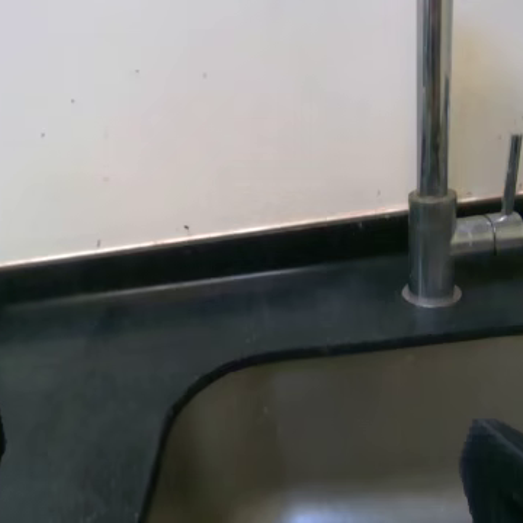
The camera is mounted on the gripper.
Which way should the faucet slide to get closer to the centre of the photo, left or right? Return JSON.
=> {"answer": "left"}
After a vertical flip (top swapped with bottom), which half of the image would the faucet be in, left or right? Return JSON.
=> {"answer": "right"}
